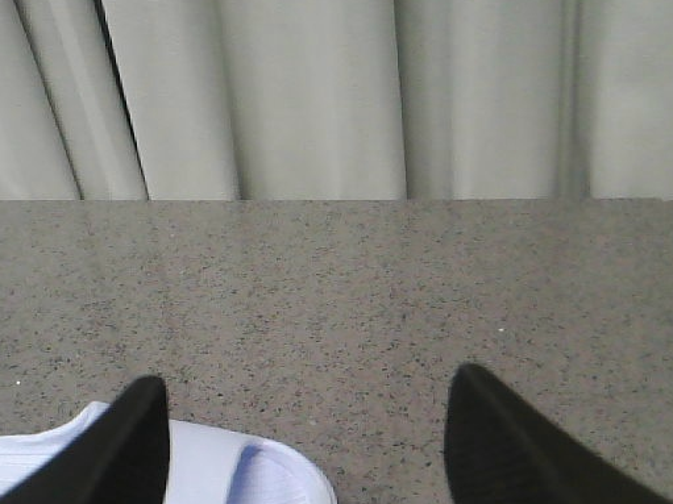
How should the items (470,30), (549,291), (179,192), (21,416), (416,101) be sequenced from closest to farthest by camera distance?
(21,416)
(549,291)
(470,30)
(416,101)
(179,192)

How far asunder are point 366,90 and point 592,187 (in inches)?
8.81

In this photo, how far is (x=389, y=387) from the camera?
1.313ft

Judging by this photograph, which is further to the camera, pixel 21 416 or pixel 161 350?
pixel 161 350

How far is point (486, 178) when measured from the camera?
605 mm

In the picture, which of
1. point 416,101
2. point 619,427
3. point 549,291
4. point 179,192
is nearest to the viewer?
point 619,427

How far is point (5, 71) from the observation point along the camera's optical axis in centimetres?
60.7

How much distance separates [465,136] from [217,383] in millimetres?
324

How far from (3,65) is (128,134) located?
129 mm

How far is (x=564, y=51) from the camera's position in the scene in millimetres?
546

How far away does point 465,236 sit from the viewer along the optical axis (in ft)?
1.814

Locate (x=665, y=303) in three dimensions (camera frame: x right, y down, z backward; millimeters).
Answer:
(226, 35, -458)

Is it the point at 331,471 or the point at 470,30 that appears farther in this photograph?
the point at 470,30

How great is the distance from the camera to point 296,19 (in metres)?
0.567

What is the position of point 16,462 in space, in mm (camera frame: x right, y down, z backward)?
(-167, 110, -334)

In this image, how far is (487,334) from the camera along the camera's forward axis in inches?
17.28

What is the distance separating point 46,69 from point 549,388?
533mm

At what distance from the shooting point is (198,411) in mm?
391

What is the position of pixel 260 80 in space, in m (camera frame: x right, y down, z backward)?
(-0.072, -0.162, -0.605)

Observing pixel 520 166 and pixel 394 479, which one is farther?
pixel 520 166

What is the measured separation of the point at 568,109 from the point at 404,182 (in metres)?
0.156

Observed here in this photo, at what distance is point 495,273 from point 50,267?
371mm

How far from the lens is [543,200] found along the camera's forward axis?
601mm
